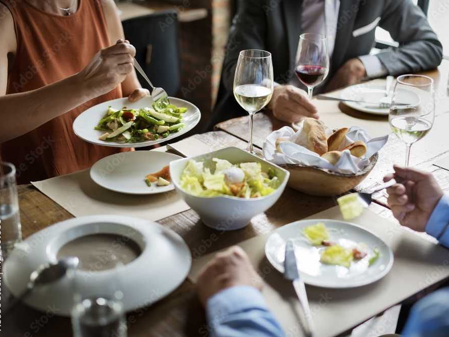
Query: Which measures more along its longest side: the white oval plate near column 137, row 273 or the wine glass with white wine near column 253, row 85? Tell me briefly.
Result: It's the white oval plate.
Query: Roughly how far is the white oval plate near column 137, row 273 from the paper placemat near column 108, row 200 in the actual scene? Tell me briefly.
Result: That's roughly 1 ft.
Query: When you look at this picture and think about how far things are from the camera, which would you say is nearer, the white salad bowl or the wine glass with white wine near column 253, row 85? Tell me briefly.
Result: Looks like the white salad bowl.
